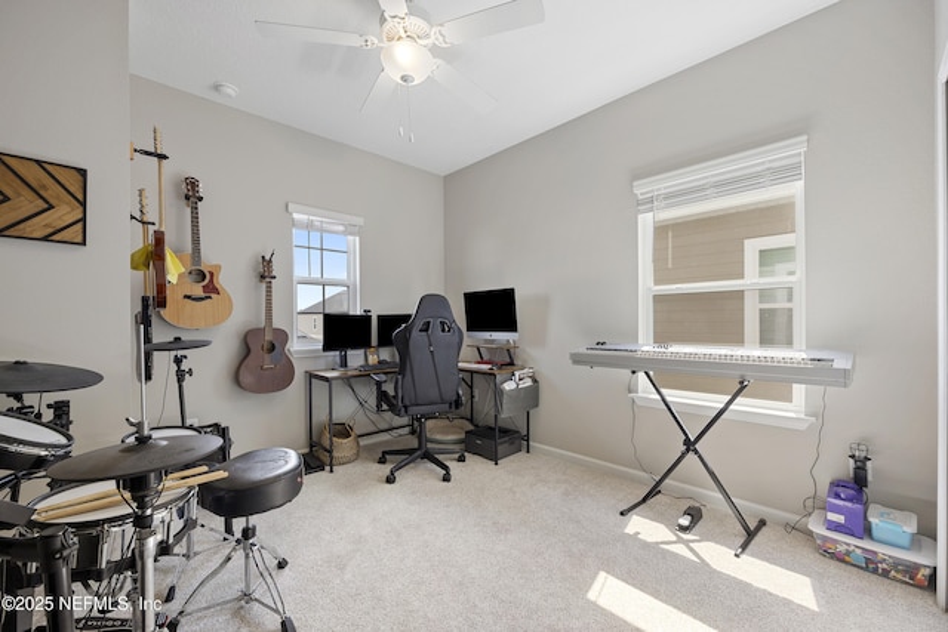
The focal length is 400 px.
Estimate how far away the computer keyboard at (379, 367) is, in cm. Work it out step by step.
Edges: (357, 367), (398, 367)
Actual size ≈ 38.0 cm
Size in pixels = 398 - 357 = 41 px
Distance from the camera = focal length * actual size / size in pixels = 400 * 38.0 / 41 = 370.7 cm
